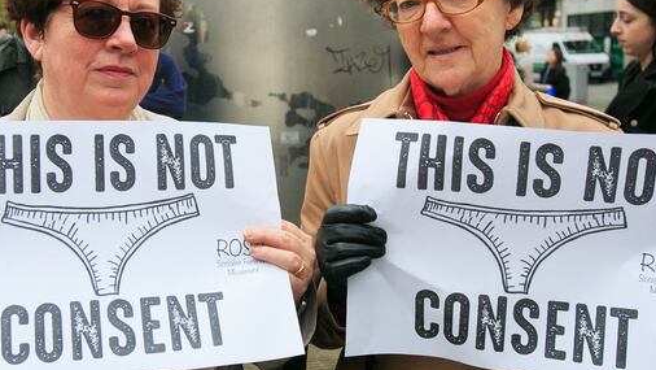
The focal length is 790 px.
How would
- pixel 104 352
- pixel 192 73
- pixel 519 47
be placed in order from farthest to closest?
pixel 519 47 > pixel 192 73 > pixel 104 352

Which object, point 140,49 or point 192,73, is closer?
point 140,49

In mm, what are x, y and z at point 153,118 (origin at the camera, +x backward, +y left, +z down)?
(-1936, 433, -164)

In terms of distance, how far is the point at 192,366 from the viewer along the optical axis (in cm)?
155

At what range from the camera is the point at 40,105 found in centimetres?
181

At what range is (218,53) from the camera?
500 cm

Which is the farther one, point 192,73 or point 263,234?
point 192,73

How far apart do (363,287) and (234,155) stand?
0.41 m

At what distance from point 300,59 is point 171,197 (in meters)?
3.44

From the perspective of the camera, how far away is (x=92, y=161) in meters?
1.59

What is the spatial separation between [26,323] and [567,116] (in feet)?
4.28

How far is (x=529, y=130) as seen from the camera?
1721mm

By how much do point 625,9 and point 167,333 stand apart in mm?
3320

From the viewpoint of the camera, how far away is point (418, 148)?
1.75 m

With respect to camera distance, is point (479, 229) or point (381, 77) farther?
point (381, 77)

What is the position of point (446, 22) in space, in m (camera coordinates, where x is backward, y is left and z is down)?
(-1.81, -0.27, -0.37)

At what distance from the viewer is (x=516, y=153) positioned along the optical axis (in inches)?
68.0

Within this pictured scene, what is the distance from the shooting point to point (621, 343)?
170cm

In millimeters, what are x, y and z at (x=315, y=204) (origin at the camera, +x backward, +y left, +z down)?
(-2001, 32, 49)

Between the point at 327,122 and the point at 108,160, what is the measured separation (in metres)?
0.66

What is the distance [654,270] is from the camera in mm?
1713

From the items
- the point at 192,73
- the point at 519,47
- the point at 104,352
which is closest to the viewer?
the point at 104,352

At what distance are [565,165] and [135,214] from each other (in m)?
0.92
